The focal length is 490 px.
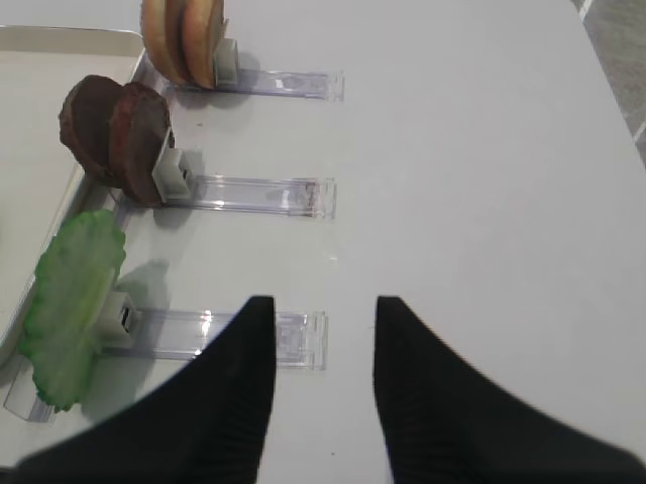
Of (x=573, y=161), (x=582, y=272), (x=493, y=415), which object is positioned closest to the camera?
(x=493, y=415)

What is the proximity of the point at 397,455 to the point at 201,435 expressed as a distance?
5.0cm

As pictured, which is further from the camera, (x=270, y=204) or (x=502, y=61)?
(x=502, y=61)

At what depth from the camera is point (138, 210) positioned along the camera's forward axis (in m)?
0.40

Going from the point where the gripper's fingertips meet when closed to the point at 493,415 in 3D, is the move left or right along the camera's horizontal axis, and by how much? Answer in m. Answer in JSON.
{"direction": "right", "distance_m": 0.024}

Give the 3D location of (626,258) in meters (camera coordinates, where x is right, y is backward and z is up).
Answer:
(0.230, -0.381, -0.025)

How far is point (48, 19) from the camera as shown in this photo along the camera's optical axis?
1.825ft

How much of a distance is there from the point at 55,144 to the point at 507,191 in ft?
1.30

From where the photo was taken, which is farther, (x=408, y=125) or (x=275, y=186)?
(x=408, y=125)

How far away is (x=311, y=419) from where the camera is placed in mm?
306

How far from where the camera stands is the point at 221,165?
43.2cm

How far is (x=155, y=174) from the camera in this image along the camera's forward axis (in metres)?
0.37

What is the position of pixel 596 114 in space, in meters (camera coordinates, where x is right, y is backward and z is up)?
(0.260, -0.478, 0.108)

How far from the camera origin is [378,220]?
1.309ft

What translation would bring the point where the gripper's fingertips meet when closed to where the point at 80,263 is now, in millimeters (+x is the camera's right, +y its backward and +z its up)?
(-138, -157, 4)

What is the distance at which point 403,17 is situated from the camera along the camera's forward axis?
0.57m

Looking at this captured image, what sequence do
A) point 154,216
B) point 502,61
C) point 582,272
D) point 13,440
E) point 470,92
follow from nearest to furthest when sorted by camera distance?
1. point 13,440
2. point 582,272
3. point 154,216
4. point 470,92
5. point 502,61

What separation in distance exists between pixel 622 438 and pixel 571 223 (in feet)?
0.54

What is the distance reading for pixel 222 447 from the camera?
0.06m

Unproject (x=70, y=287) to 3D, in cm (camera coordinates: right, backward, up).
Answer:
(-13.8, -26.8, -3.3)

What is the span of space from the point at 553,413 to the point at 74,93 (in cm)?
38.9

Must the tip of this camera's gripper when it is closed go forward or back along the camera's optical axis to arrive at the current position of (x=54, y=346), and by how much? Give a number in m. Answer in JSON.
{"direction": "forward", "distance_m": 0.136}

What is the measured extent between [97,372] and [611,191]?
420mm

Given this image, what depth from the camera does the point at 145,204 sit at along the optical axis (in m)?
0.37

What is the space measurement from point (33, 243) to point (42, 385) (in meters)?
0.17

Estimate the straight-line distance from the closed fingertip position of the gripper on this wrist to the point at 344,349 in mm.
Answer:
219

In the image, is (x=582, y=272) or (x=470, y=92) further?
(x=470, y=92)
